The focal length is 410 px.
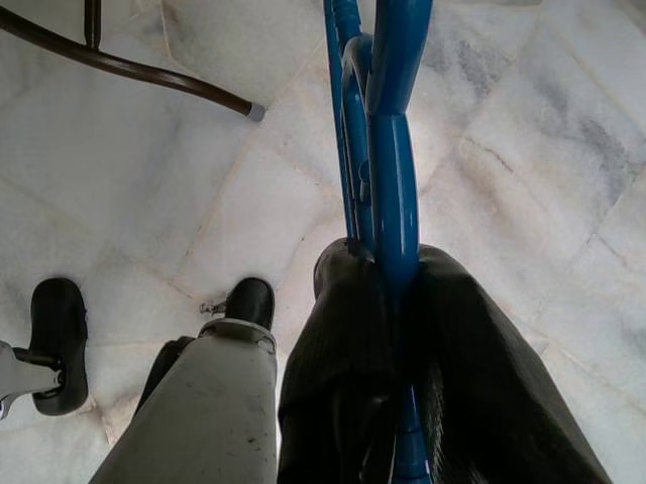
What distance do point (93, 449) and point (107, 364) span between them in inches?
5.00

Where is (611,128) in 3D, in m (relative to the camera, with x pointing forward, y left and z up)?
(0.702, -0.494, 0.191)

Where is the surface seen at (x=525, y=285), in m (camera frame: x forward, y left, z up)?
(0.680, -0.334, -0.079)

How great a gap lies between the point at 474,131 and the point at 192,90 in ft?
1.459

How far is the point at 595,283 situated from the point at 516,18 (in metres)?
0.470

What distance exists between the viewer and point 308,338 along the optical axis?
0.218 ft

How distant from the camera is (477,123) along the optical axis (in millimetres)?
673

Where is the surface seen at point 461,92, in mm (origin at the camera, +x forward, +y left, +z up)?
(670, -224, 242)

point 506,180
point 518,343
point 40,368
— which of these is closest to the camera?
point 518,343

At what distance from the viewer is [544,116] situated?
68.7 cm

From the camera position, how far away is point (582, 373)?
0.691 metres

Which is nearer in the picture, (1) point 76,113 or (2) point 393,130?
(2) point 393,130

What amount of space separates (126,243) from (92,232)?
5.3cm

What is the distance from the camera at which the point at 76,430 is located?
0.601 m

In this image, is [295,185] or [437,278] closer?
[437,278]

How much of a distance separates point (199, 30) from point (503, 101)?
0.502 m

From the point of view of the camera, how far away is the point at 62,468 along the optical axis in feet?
1.965

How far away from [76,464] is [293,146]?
57.6 centimetres

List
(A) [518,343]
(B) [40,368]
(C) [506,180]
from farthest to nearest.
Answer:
1. (C) [506,180]
2. (B) [40,368]
3. (A) [518,343]

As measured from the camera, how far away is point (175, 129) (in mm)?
616

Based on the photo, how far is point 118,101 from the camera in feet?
1.990

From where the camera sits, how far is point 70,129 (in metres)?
0.600
